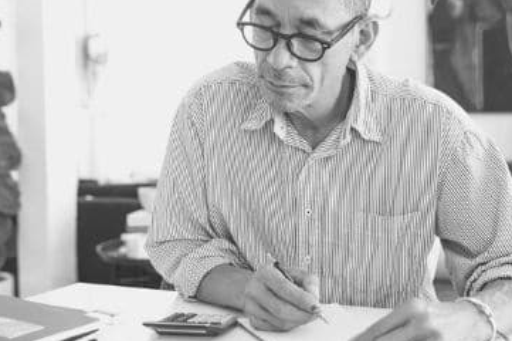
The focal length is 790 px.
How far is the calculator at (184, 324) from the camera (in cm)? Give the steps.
Opposite edges: (144, 322), (235, 325)
Real size ≈ 12.7 cm
Size in the image = sqrt((235 - 144)^2 + (325 - 322)^2) = 91 px
Distance = focal length * real size / size in the image = 790 * 12.7 / 91 = 110.3 cm
